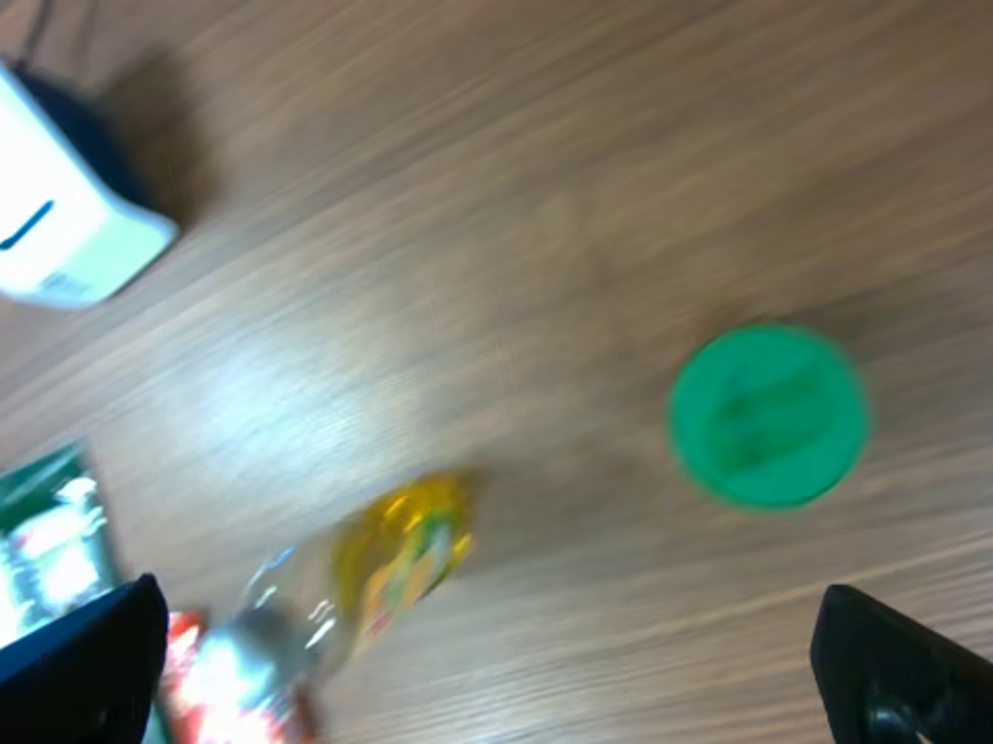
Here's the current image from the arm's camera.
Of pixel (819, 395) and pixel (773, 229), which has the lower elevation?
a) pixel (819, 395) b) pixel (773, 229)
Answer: b
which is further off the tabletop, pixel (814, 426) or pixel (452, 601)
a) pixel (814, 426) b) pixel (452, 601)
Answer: a
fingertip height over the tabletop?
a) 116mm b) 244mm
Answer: b
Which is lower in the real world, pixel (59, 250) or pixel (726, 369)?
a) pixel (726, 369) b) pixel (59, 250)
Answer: a
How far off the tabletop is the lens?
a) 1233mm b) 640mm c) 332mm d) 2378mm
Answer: c
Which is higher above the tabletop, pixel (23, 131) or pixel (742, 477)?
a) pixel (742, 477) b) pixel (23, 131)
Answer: b
